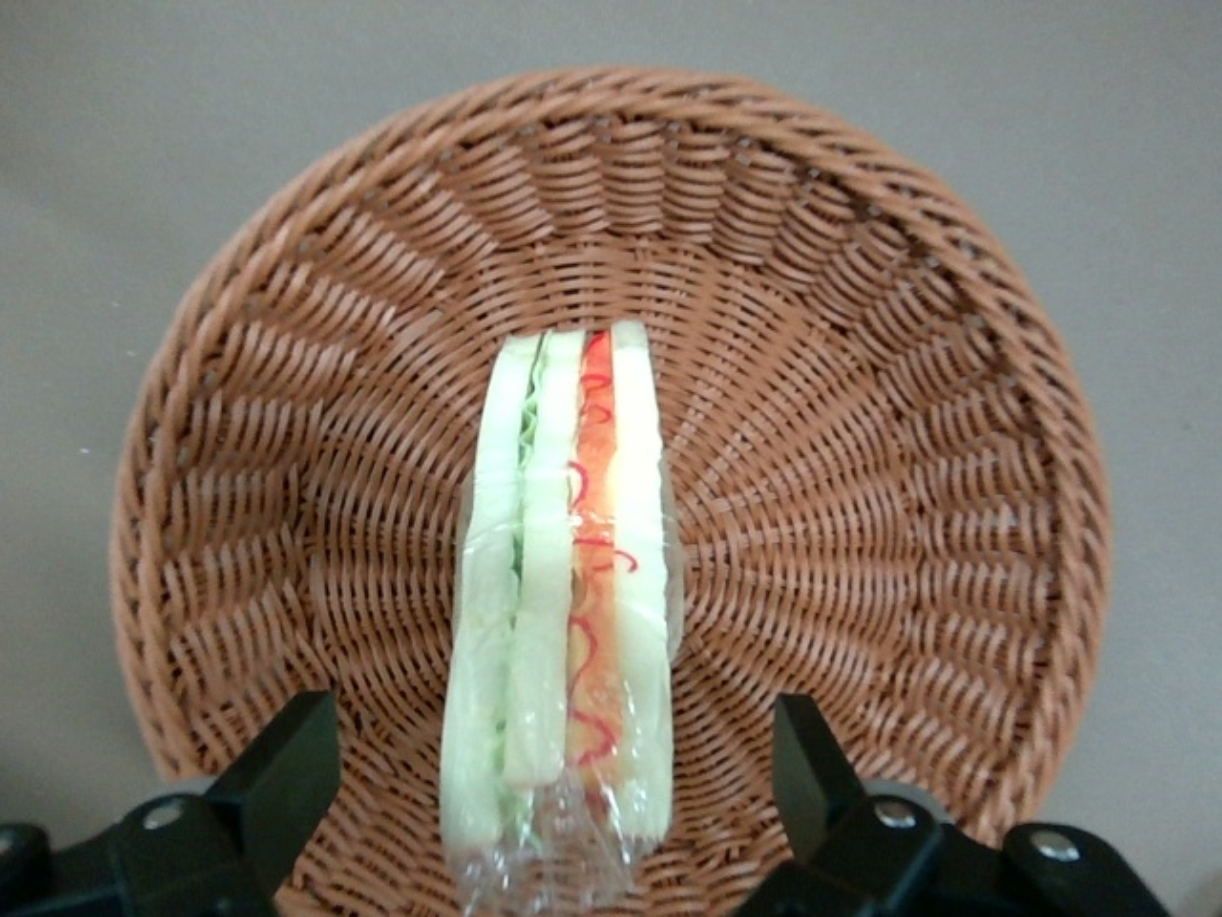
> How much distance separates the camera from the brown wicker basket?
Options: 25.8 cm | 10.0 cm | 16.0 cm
25.8 cm
